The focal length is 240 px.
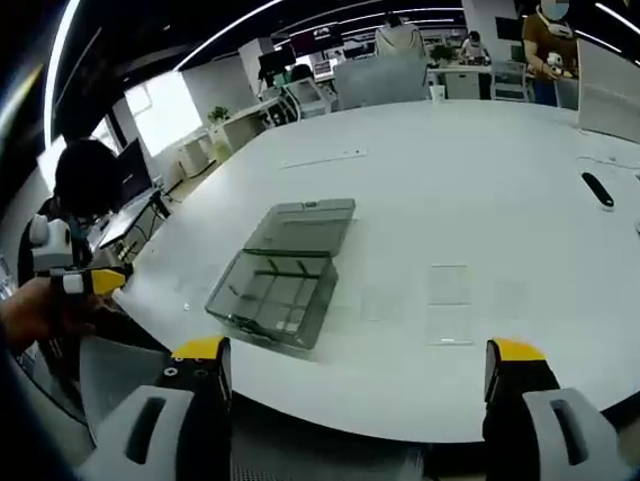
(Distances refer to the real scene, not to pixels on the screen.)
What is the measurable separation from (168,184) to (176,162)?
46.4 centimetres

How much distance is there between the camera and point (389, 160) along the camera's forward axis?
20.67 inches

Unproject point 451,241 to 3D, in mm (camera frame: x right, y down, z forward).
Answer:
(183, 2, 296)

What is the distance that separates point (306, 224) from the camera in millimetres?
397

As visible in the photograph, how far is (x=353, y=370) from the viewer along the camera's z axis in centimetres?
22.3

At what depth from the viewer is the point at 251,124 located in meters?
3.904

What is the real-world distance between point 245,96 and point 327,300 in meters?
6.474

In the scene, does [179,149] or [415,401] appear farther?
[179,149]

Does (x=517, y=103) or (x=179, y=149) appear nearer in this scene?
(x=517, y=103)

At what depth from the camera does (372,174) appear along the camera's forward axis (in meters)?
0.501

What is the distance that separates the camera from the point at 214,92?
14.440 feet

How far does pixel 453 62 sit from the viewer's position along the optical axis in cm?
204.7

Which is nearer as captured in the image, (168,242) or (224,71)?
(168,242)

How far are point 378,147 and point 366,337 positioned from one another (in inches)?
20.69

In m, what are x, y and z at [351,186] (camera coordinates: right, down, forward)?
(0.065, -0.114, 0.487)

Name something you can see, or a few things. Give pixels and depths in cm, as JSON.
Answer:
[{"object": "white table", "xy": [478, 153], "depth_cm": 43.6}, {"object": "guide fixture", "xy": [273, 291], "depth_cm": 34.4}]

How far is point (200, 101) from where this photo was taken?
4.192 metres

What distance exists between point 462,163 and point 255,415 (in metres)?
0.571
